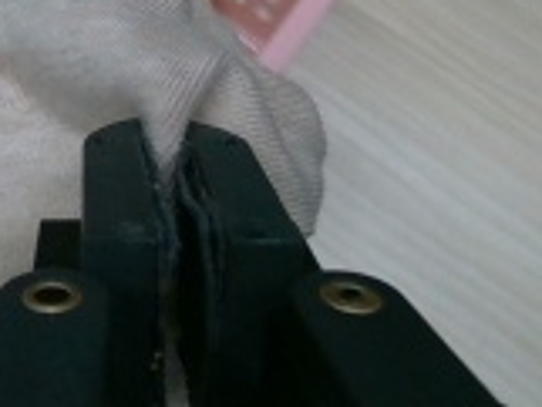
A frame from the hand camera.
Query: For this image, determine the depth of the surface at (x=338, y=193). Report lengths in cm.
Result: roughly 36.4 cm
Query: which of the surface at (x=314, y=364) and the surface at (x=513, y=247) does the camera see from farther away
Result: the surface at (x=513, y=247)
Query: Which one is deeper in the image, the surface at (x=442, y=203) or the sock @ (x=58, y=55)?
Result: the surface at (x=442, y=203)
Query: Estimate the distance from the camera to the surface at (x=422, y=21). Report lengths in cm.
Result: roughly 39.8 cm
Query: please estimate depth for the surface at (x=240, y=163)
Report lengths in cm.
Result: roughly 9.6 cm
